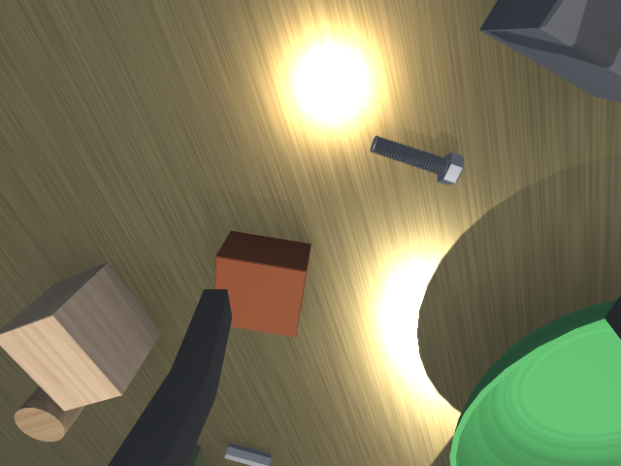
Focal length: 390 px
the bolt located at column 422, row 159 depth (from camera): 0.169 meters
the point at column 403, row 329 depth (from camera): 0.224 meters
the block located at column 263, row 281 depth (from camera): 0.184 meters
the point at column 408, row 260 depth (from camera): 0.203 meters
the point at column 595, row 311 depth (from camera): 0.164 meters
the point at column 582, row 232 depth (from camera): 0.188 meters
